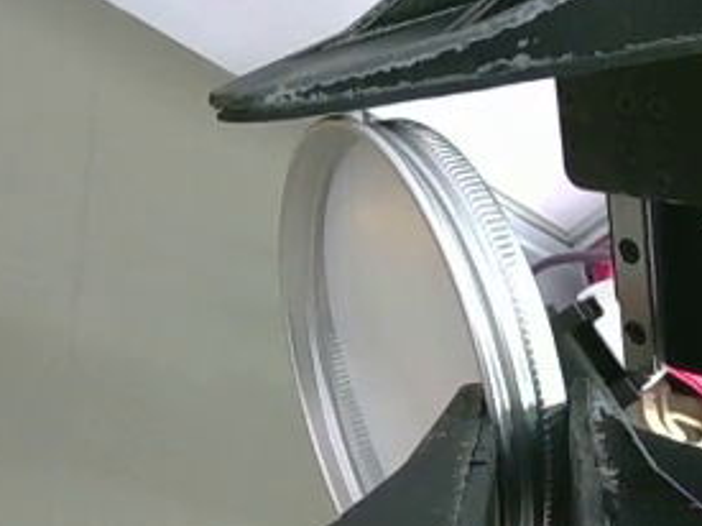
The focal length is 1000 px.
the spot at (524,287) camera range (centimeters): 13
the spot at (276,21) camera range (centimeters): 75
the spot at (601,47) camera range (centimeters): 14
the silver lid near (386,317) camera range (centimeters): 18
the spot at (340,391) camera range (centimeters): 20
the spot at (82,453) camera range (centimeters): 48
